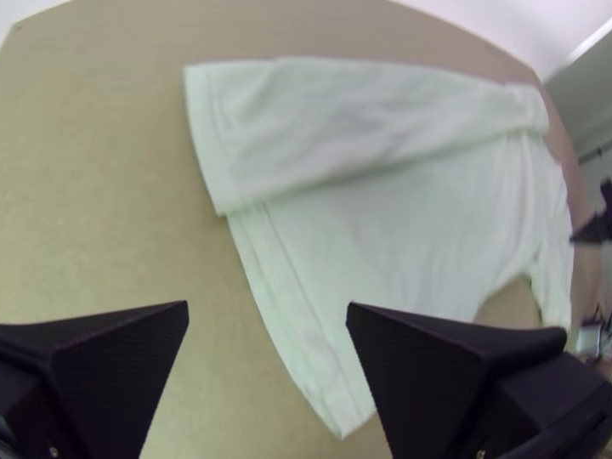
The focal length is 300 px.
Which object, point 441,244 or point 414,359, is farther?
point 441,244

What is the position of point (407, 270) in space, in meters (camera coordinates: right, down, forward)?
(0.093, 0.037, 0.255)

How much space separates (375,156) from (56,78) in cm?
34.7

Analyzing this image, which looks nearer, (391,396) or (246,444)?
(391,396)

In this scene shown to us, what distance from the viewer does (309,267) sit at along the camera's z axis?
228 millimetres

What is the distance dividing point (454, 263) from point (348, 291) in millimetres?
127

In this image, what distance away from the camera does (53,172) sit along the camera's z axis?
17.9cm

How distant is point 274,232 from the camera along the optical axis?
0.742 ft

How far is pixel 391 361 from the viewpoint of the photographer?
0.260ft

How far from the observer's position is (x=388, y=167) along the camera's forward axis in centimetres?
27.7

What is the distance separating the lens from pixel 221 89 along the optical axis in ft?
0.798

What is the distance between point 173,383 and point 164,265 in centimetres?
8.9

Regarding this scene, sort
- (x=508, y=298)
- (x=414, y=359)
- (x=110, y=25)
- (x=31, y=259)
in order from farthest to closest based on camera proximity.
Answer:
(x=508, y=298) > (x=110, y=25) > (x=31, y=259) > (x=414, y=359)

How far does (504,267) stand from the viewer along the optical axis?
30.5cm

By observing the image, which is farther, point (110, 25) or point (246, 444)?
point (110, 25)

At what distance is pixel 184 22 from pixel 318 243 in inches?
11.32

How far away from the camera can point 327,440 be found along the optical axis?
0.198 meters

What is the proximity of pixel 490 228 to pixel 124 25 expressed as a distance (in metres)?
0.497

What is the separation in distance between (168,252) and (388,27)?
0.425m

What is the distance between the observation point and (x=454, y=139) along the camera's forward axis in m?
0.324

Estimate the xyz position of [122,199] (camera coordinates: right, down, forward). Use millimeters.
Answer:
(-141, -24, 195)

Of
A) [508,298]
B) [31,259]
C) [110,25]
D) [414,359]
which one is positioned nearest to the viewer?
[414,359]

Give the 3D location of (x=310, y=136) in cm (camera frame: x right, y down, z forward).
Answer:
(0.5, -8.4, 25.8)
